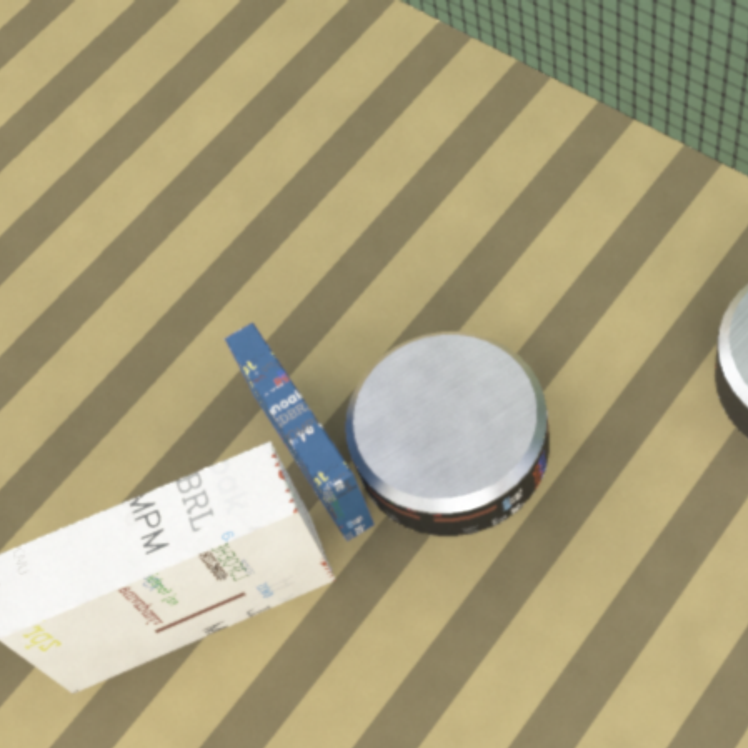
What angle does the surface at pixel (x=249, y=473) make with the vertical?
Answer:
Roughly 90°.
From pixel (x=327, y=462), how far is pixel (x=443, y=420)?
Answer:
Roughly 55 mm.
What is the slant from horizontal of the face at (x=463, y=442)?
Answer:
Roughly 0°.
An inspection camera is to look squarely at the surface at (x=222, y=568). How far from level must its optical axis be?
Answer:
Roughly 0°.
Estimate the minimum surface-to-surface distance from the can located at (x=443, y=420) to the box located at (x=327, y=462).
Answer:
Roughly 4 mm.
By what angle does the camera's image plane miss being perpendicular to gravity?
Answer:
Roughly 30°.
